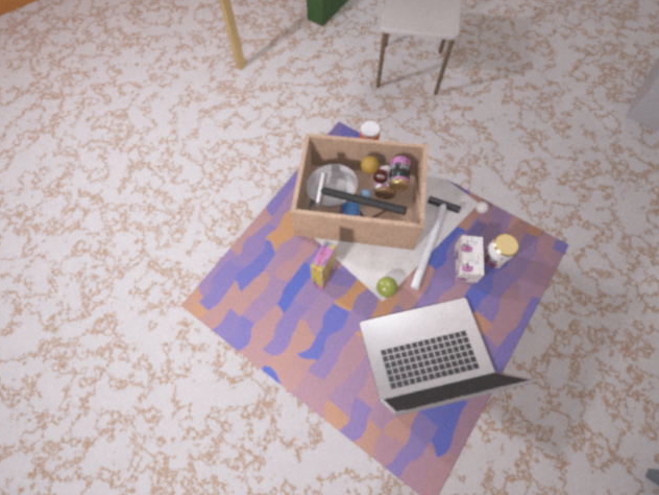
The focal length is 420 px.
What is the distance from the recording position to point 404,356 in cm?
124.7

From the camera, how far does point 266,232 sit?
1.420m

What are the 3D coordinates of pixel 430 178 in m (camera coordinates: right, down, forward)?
(0.360, -0.249, 1.498)

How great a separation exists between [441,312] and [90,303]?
1.865 metres

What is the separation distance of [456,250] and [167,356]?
152.2cm

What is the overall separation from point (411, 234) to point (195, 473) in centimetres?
149.0

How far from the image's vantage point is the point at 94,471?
1.894 m

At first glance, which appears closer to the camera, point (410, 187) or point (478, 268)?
point (478, 268)

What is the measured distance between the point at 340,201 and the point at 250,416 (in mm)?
1193

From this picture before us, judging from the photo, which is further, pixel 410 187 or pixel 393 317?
pixel 410 187

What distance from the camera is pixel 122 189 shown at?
247.2 cm

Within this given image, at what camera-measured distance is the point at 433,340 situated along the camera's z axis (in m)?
1.265

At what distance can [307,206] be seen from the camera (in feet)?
4.772

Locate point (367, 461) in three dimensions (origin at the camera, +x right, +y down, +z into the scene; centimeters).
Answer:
(17.0, 95.3, 191.4)

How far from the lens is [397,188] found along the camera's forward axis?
4.466 ft

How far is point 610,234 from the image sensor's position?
2335 millimetres

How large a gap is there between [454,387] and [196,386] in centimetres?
136.6

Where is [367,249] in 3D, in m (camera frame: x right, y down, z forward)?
(0.126, 0.004, 1.394)

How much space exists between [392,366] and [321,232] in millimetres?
462

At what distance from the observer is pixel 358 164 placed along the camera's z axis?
58.15 inches
